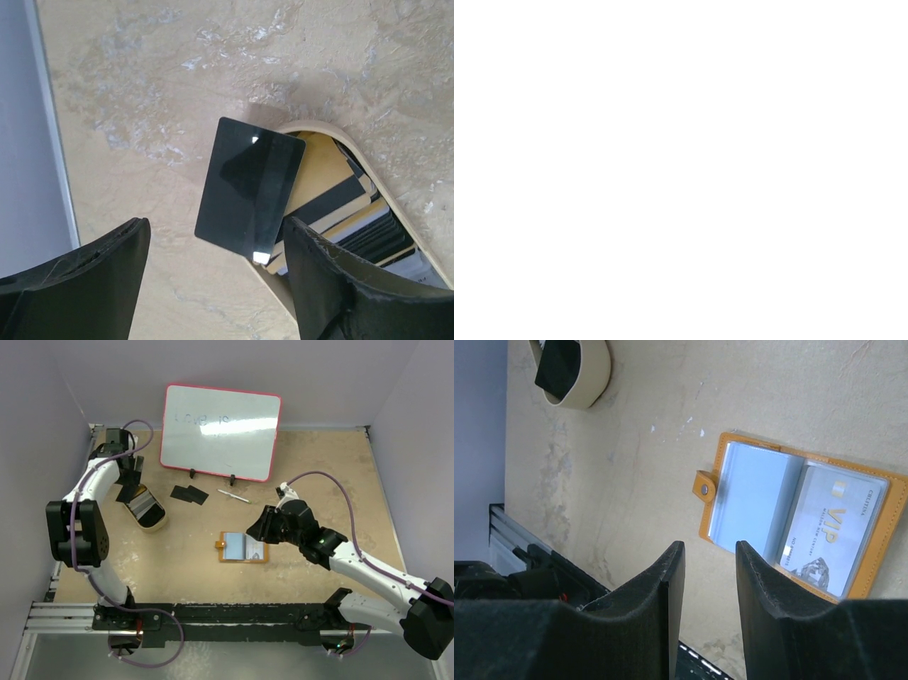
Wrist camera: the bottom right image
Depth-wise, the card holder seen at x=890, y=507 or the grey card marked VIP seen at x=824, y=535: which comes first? the card holder
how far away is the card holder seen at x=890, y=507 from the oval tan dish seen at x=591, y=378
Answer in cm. 33.8 cm
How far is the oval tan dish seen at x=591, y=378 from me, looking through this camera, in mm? 372 mm
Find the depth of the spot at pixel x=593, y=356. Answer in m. 0.363 m
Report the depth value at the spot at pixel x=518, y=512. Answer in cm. 61.9 cm
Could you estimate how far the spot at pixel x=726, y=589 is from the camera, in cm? 29.9 cm
